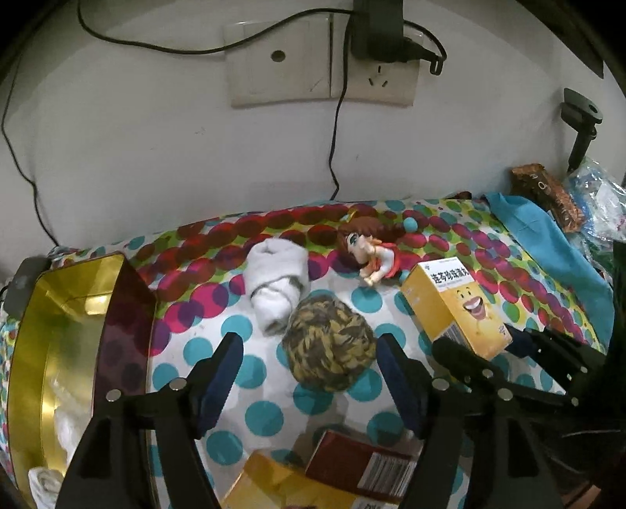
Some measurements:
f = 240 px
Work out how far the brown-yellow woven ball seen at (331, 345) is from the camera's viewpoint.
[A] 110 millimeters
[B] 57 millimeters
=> [A]
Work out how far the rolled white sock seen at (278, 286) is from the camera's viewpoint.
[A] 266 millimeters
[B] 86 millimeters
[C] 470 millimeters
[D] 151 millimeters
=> [D]
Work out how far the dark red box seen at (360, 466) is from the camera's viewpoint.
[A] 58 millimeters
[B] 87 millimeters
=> [B]
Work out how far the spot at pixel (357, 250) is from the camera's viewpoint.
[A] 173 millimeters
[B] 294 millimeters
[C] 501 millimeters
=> [A]
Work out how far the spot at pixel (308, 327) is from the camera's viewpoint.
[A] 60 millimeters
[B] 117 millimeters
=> [B]
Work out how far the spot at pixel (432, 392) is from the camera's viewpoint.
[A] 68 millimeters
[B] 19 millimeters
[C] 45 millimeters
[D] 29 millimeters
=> [A]
